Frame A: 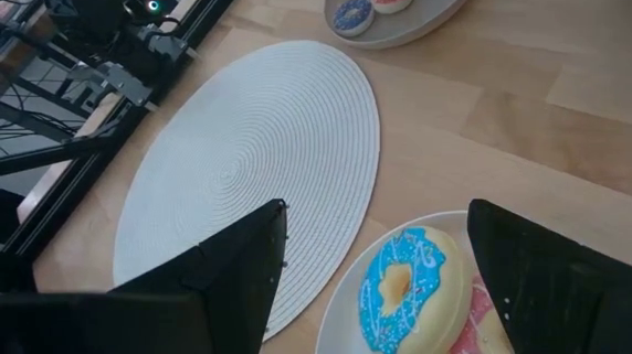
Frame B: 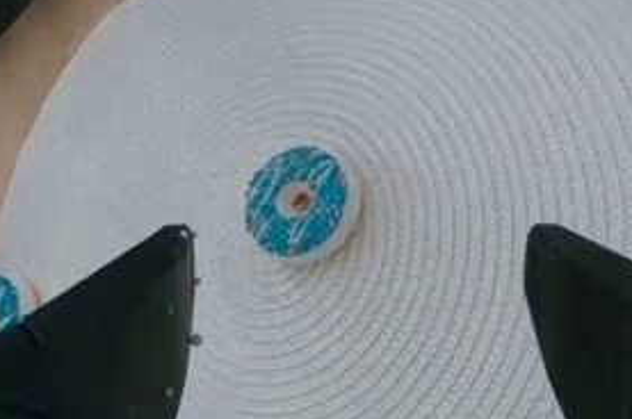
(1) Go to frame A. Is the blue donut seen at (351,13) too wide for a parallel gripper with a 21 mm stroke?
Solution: yep
